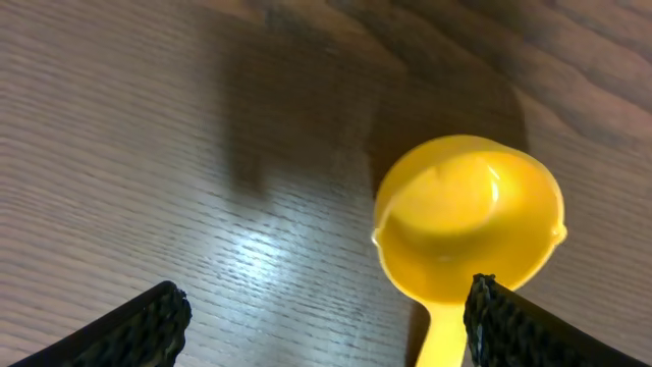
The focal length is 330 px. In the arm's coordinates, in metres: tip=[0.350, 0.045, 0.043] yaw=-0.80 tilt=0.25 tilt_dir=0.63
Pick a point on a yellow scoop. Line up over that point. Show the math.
Yellow scoop: at (469, 220)
Going straight down, the gripper lands at: (321, 236)
Error right in the image ≈ 0.064 m
Error up in the image ≈ 0.007 m
Image right, in the arm's axes = (cos(yaw), sin(yaw)) = (cos(-0.80), sin(-0.80)) = (0.697, -0.717)
Image up, in the arm's axes = (-sin(yaw), cos(yaw)) = (0.717, 0.697)
Move = error right × image right + error up × image up = 0.064 × (0.697, -0.717) + 0.007 × (0.717, 0.697) = (0.050, -0.041) m
Target = tip + move = (0.350, 0.045) + (0.050, -0.041) = (0.400, 0.004) m
Length of the move = √(0.050² + (-0.041)²) = 0.065 m
Lined up already (within 0.02 m)? 0.065 ≥ 0.02, so no
